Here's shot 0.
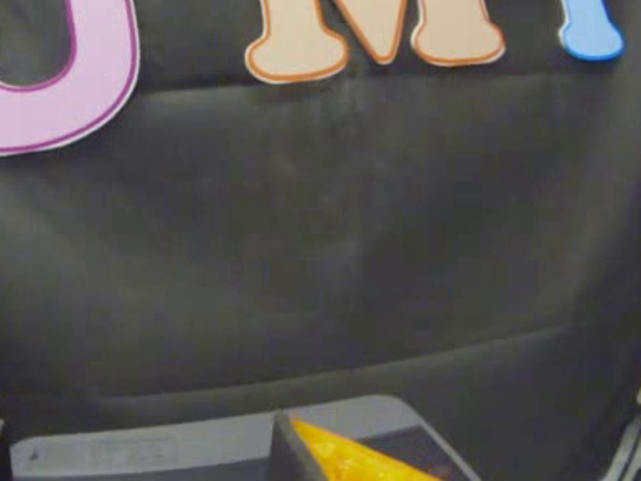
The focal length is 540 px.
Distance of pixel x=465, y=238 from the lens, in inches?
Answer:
18.8
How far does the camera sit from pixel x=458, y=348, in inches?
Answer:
19.8
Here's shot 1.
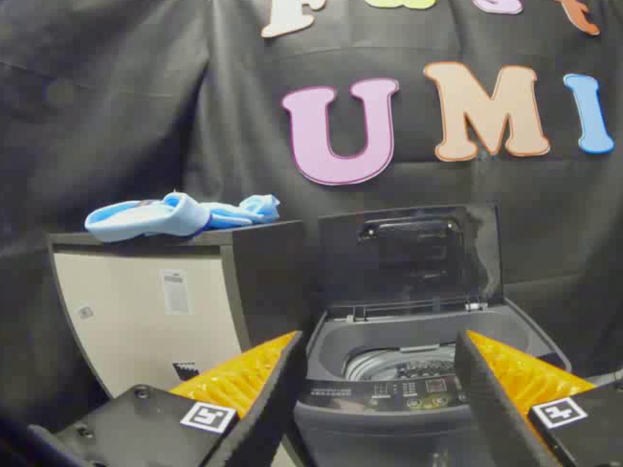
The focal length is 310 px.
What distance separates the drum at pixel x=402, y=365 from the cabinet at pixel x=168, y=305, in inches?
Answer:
16.8
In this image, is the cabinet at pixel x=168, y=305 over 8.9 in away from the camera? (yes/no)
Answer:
Yes.
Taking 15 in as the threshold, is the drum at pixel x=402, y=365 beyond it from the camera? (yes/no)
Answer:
Yes.
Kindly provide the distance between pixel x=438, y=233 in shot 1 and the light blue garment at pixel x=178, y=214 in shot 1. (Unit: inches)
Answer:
17.3
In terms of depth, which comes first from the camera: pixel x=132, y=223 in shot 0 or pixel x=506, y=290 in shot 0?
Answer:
pixel x=132, y=223 in shot 0
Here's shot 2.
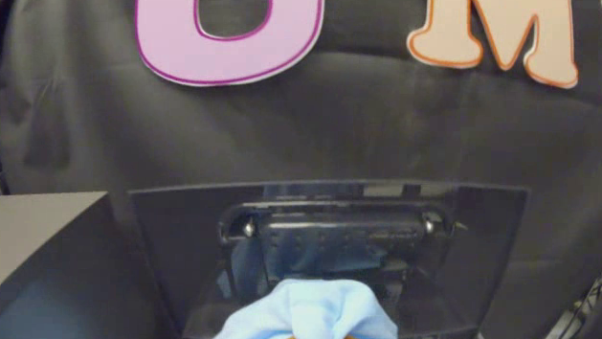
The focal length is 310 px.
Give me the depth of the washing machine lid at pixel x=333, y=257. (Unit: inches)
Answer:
9.8
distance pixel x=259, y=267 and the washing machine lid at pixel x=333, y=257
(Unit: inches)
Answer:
2.6
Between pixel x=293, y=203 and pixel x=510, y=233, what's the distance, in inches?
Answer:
8.1
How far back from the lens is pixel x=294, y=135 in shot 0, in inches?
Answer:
16.4
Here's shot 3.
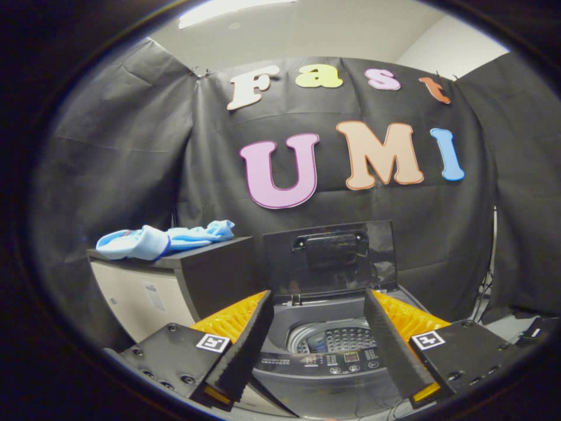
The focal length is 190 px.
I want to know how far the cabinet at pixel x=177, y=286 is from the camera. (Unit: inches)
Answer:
8.3
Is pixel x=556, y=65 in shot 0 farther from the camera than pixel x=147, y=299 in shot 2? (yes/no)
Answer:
Yes.
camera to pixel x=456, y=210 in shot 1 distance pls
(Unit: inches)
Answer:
20.9
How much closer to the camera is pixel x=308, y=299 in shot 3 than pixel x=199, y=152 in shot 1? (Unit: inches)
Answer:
15.5
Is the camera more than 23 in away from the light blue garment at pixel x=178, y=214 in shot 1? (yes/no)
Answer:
No.
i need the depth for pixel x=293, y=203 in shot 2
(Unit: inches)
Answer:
9.5
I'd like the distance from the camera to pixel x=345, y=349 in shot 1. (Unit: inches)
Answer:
21.8
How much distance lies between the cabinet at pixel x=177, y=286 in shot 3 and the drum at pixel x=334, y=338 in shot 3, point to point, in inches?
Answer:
15.9
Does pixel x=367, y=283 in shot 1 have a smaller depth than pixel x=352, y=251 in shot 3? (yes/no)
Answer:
No.
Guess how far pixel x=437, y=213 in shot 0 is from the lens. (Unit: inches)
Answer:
18.3
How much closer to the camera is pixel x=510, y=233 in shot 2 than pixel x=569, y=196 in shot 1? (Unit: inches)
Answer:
15.2
